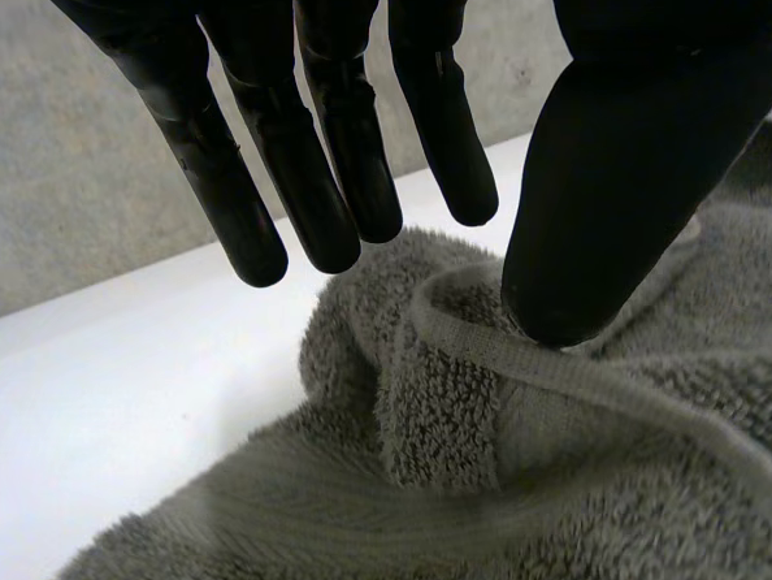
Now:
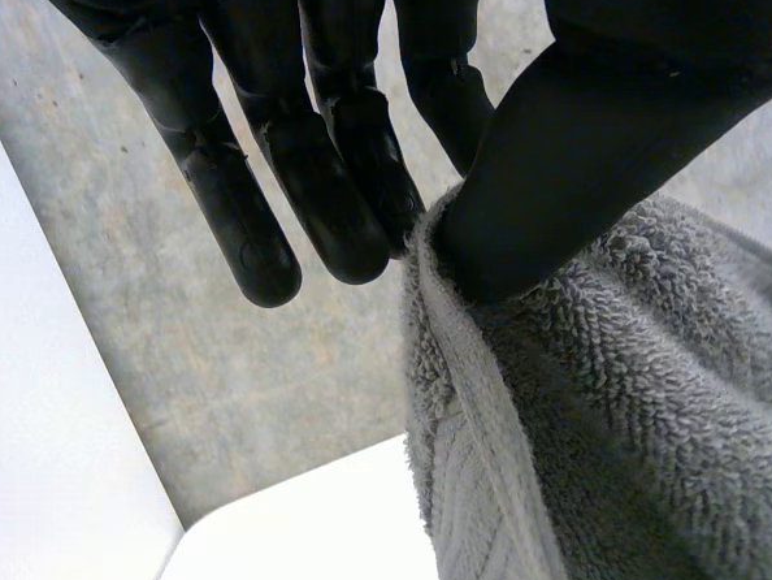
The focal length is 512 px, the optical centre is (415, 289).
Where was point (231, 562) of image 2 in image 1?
out of view
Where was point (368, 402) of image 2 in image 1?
[144, 209]
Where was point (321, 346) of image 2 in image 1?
[71, 131]
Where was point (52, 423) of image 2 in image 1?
out of view
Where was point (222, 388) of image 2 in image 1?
out of view
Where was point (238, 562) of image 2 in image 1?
out of view
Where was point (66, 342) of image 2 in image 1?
out of view
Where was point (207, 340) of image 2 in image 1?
out of view
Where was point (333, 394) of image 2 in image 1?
[95, 197]
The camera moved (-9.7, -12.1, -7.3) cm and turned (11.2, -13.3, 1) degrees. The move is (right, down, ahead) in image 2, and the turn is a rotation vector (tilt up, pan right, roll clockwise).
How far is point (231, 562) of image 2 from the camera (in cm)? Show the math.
Same point in image 1: out of view, so can't triangulate
Estimated depth ≈ 55.4 cm
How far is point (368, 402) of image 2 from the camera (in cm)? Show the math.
Same point in image 1: (144, 209)
Lens distortion: small
With the camera's turn undone = (144, 209) rotated by (-11.2, 13.3, -1) degrees = (283, 316)
Disparity in y = 316 - 402 = -86 px
Pixels from centre = 316 - 289 = 27 px
Depth = (focal length · move down - pixels from centre · move ahead) / disparity = (512 · (-12.1) - 27 · (-7.3)) / (-86) = (-6195.2 - (-197.1)) / (-86) = -5998.1 / (-86) = 69.7 cm
